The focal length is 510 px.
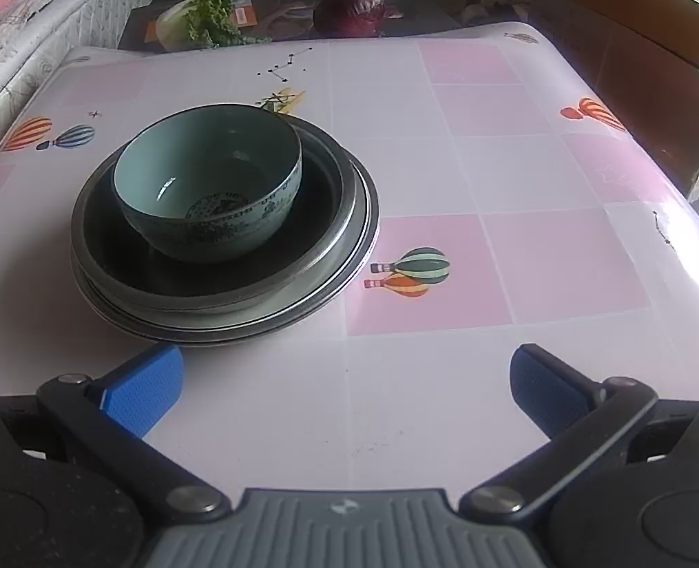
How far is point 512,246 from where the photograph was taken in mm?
340

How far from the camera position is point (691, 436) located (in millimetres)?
67

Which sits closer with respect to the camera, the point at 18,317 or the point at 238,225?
the point at 238,225

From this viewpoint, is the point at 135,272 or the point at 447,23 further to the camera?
the point at 447,23

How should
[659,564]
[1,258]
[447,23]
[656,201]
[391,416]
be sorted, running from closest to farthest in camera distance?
[659,564] < [391,416] < [1,258] < [656,201] < [447,23]

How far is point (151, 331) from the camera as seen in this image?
0.250 m

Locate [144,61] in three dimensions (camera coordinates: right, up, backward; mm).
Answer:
(-244, 259, -538)

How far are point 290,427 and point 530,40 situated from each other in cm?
57.7

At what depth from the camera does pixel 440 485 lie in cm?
23.5

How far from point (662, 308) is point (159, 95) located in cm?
49.3

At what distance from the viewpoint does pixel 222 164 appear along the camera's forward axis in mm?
333

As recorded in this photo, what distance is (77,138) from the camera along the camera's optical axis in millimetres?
438

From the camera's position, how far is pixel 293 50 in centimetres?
53.8

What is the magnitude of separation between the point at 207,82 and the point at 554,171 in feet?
1.160

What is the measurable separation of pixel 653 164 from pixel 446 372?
31.3 cm

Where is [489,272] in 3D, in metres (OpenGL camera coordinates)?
(0.090, 0.007, -0.326)

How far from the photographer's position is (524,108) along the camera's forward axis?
45.8 cm

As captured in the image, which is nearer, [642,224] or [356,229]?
[356,229]

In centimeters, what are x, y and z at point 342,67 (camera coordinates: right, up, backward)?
(-0.7, 22.8, -51.2)

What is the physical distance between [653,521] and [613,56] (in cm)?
110.9

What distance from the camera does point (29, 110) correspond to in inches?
19.06

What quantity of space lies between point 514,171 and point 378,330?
7.48 inches

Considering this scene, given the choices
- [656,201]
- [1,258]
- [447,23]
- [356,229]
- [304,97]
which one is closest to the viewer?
[356,229]
